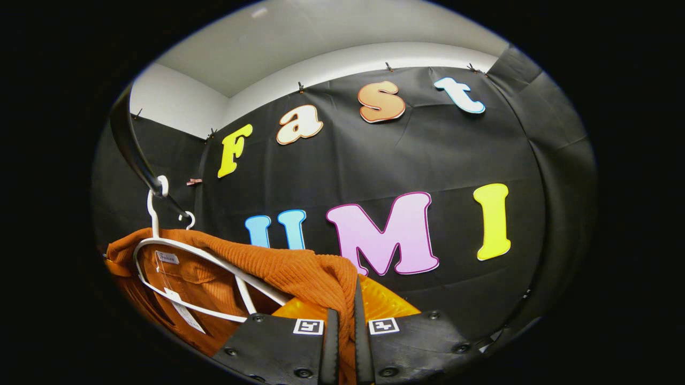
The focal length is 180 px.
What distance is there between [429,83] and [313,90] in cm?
57.1

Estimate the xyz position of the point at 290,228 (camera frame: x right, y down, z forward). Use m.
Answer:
(-0.194, 0.129, 0.585)

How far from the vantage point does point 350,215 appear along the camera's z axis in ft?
1.730

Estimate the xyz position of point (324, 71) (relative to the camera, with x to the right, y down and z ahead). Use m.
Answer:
(-0.178, -1.300, 1.151)

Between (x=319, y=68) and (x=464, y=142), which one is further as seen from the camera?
(x=319, y=68)

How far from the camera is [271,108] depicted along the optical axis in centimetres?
74.5

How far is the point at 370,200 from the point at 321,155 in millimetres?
261

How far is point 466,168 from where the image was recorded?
44.7cm

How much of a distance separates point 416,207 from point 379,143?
27.3 centimetres

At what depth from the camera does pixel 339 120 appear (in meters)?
0.614

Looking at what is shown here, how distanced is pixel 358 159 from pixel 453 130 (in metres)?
0.378

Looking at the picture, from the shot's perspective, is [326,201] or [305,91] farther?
[305,91]

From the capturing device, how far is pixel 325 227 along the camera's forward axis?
1.806 feet

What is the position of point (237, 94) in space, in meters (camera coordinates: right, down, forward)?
(-1.374, -1.509, 1.487)

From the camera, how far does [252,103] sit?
4.312 feet

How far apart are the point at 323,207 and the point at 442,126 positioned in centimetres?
54.2

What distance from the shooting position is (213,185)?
2.464 ft

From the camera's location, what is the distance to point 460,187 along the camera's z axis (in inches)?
17.51

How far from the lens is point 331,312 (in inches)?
2.96

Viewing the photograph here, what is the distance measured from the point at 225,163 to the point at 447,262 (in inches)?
43.49

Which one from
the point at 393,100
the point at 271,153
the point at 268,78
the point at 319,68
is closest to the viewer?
the point at 393,100

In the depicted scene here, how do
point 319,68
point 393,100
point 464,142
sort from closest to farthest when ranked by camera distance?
point 464,142 < point 393,100 < point 319,68

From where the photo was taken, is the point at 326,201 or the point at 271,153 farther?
the point at 271,153
